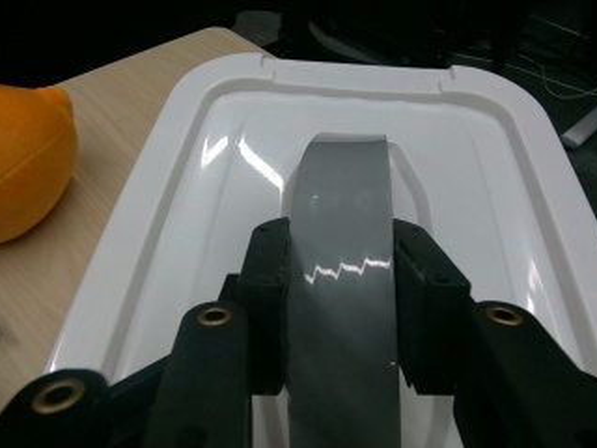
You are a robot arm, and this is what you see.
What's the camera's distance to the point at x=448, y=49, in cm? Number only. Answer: 179.1
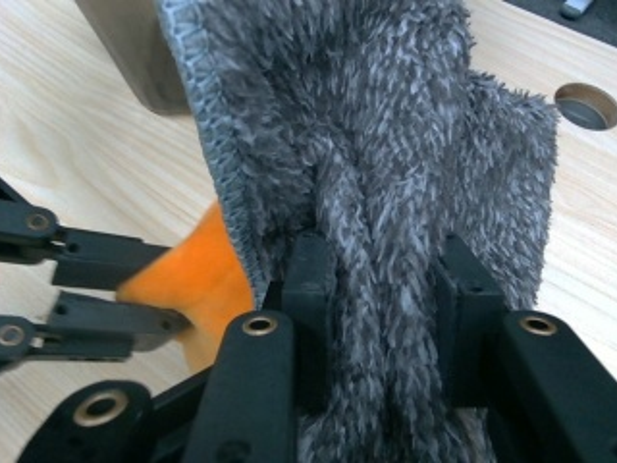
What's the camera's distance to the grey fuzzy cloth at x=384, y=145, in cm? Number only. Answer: 9.1
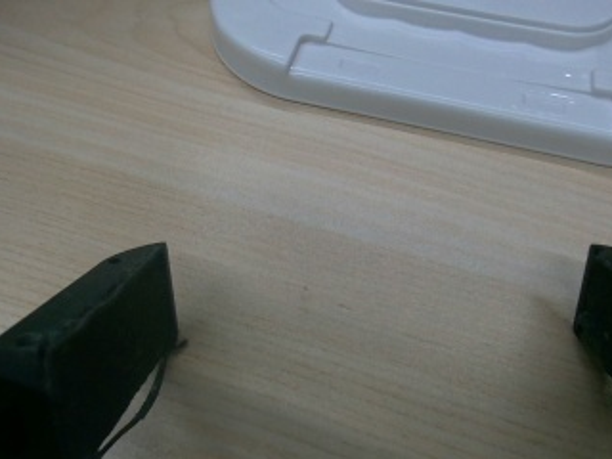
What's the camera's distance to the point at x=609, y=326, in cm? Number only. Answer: 7.3
